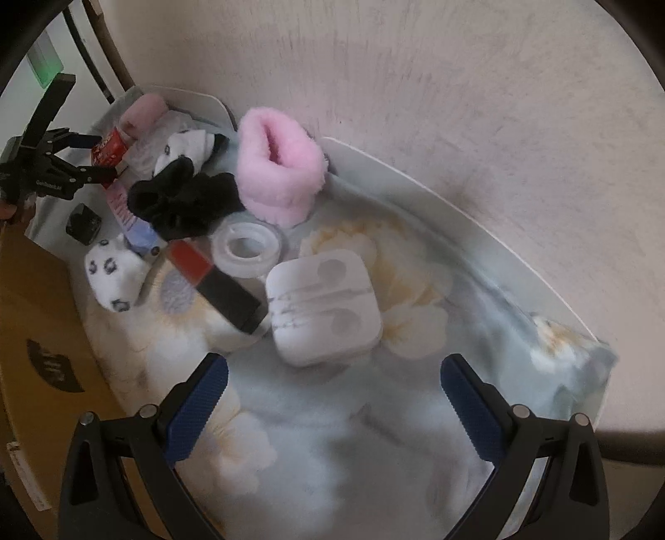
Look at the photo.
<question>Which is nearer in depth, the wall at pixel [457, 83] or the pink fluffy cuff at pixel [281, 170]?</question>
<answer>wall</answer>
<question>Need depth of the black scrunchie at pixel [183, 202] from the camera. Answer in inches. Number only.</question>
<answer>5.1</answer>
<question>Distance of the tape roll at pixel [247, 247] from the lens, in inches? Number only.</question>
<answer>5.9</answer>
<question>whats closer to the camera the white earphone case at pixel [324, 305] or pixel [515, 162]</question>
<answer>pixel [515, 162]</answer>
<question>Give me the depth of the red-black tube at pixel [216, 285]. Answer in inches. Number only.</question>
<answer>5.2</answer>
